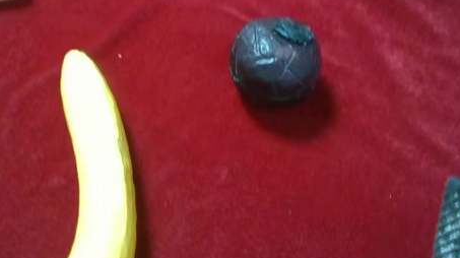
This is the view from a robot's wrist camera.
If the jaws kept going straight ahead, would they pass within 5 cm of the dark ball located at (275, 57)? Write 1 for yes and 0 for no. 0
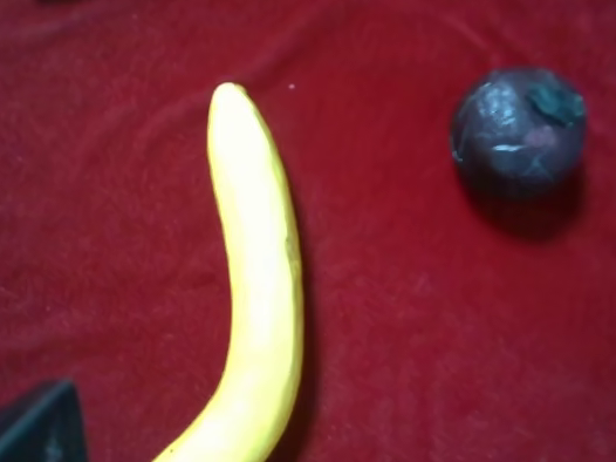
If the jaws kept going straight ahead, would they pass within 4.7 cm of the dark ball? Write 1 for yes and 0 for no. 0
